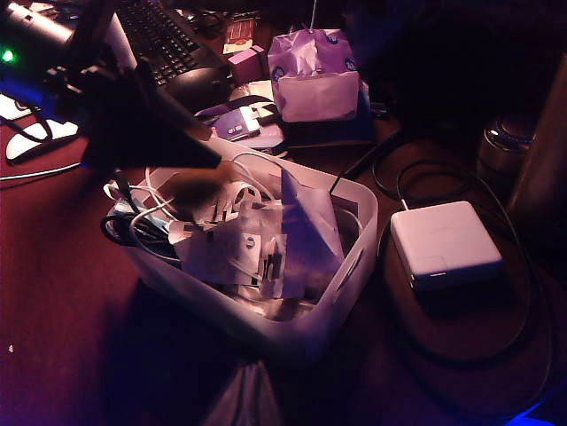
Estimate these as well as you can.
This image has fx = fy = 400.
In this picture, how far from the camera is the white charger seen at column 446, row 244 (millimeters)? 371
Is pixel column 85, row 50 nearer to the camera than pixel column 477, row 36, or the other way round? pixel column 85, row 50
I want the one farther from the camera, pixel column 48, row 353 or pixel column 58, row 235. pixel column 58, row 235
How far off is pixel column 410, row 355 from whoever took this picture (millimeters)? 336
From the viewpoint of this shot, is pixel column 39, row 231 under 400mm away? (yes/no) no
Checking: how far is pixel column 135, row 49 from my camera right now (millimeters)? 735
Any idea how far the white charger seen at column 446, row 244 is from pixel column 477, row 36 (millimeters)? 444
